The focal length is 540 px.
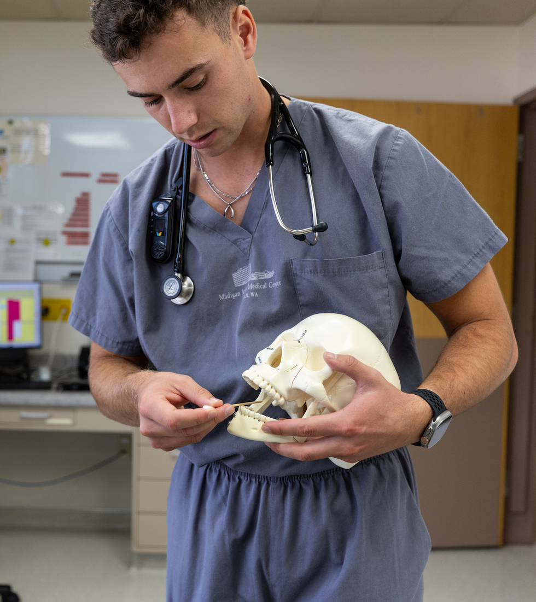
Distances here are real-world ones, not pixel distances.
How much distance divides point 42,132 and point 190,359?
9.26ft

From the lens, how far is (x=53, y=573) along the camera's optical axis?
2.85 metres

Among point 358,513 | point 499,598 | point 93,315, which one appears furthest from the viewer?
point 499,598

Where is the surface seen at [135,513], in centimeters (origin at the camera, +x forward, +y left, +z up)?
(285, 70, -112)

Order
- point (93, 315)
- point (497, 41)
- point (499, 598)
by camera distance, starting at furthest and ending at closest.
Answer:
point (497, 41) > point (499, 598) > point (93, 315)

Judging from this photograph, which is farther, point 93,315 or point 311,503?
point 93,315

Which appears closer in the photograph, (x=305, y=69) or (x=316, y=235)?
(x=316, y=235)

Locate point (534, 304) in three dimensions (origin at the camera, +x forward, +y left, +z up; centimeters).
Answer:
(307, -151, -2)

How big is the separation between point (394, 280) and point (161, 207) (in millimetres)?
444

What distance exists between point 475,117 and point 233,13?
8.21ft

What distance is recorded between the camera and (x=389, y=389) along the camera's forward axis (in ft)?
2.45

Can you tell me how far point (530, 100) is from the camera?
296 centimetres

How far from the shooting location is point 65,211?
3.30 metres

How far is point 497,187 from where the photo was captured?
301 centimetres

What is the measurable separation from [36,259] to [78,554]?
1740mm

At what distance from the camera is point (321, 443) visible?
2.45 feet

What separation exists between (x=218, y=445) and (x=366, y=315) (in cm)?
34

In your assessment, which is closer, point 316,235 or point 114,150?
point 316,235

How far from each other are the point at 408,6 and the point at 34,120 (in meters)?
2.26

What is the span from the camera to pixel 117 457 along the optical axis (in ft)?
11.2

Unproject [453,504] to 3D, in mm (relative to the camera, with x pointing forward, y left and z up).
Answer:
(3100, -1065, -1167)

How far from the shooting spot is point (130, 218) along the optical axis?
1021mm

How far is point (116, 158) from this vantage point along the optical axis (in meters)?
3.29
